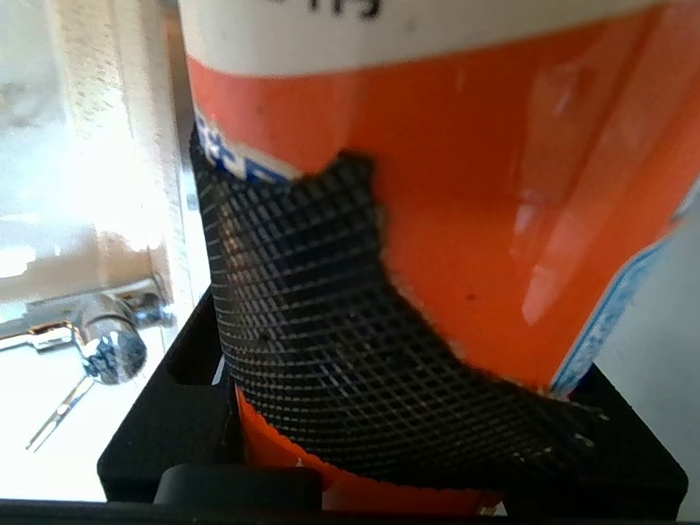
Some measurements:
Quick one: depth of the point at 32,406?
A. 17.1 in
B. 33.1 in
A.
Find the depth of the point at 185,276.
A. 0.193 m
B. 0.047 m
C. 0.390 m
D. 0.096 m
C.
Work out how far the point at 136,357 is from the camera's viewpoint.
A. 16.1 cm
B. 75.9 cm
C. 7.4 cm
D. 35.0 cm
D.
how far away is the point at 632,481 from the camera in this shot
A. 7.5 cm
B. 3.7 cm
A.
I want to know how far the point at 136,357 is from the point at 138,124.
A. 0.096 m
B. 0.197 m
B.
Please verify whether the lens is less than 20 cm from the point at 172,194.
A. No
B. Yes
A.
